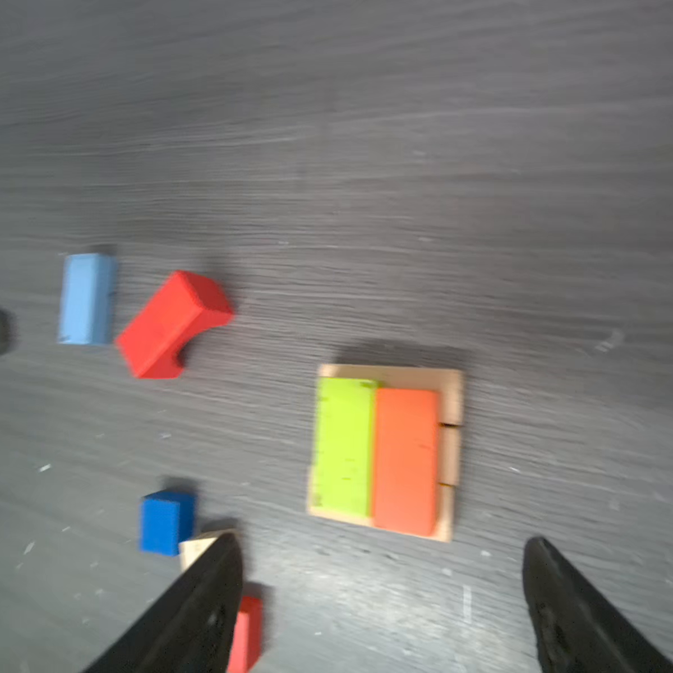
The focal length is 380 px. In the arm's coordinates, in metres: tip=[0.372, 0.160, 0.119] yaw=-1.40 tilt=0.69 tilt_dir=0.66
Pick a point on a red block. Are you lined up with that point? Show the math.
Red block: pixel (189, 307)
Where the gripper would land if lowered straight down: (449, 476)
Gap right in the image ≈ -0.145 m
Gap up in the image ≈ 0.083 m
Image right, in the arm's axes = (cos(yaw), sin(yaw)) = (cos(-1.40), sin(-1.40)) = (0.170, -0.985)
Image up, in the arm's axes = (-sin(yaw), cos(yaw)) = (0.985, 0.170)
Move = gap right * image right + gap up * image up = -0.145 * (0.170, -0.985) + 0.083 * (0.985, 0.170) = (0.057, 0.157) m
Goal = tip + move = (0.372, 0.160) + (0.057, 0.157) = (0.429, 0.317) m
Length of the move = sqrt(0.057^2 + 0.157^2) = 0.167 m
Lined up (within 0.02 m)? 0.167 >= 0.02, so no
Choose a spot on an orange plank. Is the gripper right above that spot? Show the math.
Orange plank: pixel (406, 410)
Where the gripper would land if lowered straight down: (449, 476)
Gap right in the image ≈ -0.017 m
Gap up in the image ≈ 0.029 m
Image right, in the arm's axes = (cos(yaw), sin(yaw)) = (cos(-1.40), sin(-1.40)) = (0.170, -0.985)
Image up, in the arm's axes = (-sin(yaw), cos(yaw)) = (0.985, 0.170)
Move = gap right * image right + gap up * image up = -0.017 * (0.170, -0.985) + 0.029 * (0.985, 0.170) = (0.026, 0.022) m
Goal = tip + move = (0.372, 0.160) + (0.026, 0.022) = (0.398, 0.182) m
Length of the move = sqrt(0.026^2 + 0.022^2) = 0.034 m
Lined up (within 0.02 m)? 0.034 >= 0.02, so no
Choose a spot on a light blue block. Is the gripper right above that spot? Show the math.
Light blue block: pixel (88, 270)
Where the gripper would land if lowered straight down: (449, 476)
Gap right in the image ≈ -0.255 m
Gap up in the image ≈ 0.118 m
Image right, in the arm's axes = (cos(yaw), sin(yaw)) = (cos(-1.40), sin(-1.40)) = (0.170, -0.985)
Image up, in the arm's axes = (-sin(yaw), cos(yaw)) = (0.985, 0.170)
Move = gap right * image right + gap up * image up = -0.255 * (0.170, -0.985) + 0.118 * (0.985, 0.170) = (0.073, 0.271) m
Goal = tip + move = (0.372, 0.160) + (0.073, 0.271) = (0.445, 0.431) m
Length of the move = sqrt(0.073^2 + 0.271^2) = 0.281 m
Lined up (within 0.02 m)? 0.281 >= 0.02, so no
